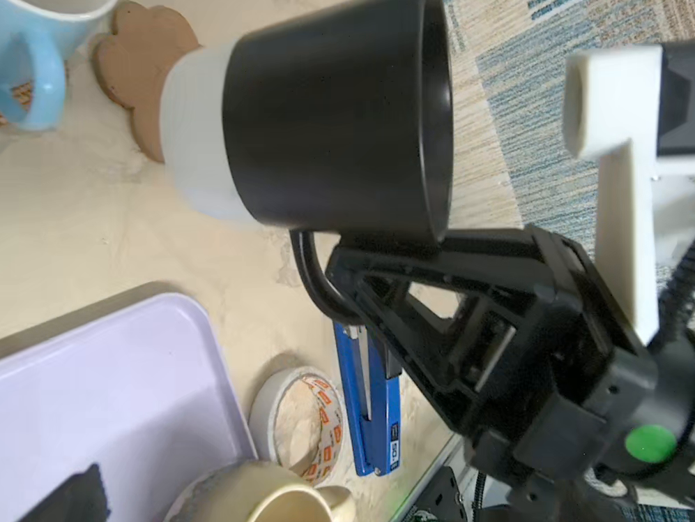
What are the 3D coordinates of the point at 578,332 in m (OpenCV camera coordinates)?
(0.077, 0.022, 0.163)

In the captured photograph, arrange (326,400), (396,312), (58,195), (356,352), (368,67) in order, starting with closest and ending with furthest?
(368,67), (396,312), (58,195), (326,400), (356,352)

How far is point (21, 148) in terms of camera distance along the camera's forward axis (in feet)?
0.907

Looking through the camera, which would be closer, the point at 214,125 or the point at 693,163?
the point at 693,163

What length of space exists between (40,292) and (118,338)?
5.3 cm

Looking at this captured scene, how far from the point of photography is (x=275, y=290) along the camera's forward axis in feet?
1.363

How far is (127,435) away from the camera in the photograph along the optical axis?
294 mm

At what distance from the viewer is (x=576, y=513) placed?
0.093 metres

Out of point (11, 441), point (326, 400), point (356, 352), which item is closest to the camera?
point (11, 441)

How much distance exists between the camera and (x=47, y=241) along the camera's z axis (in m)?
0.280

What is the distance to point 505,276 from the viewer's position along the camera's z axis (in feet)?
0.551

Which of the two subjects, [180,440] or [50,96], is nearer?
[50,96]

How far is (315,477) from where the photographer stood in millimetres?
391

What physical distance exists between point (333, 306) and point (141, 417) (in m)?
0.175

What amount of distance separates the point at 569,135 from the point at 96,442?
29.2 centimetres

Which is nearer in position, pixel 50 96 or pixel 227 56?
pixel 227 56

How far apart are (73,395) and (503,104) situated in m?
0.601

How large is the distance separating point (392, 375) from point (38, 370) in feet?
0.918

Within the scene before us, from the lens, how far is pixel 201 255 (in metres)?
0.364

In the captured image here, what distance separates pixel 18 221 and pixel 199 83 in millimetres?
177

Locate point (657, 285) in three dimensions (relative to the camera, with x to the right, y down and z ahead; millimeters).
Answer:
(105, 7, 165)

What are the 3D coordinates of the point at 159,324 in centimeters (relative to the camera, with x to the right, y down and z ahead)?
(-13.2, 4.1, 32.3)

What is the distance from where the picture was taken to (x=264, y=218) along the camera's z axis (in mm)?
180
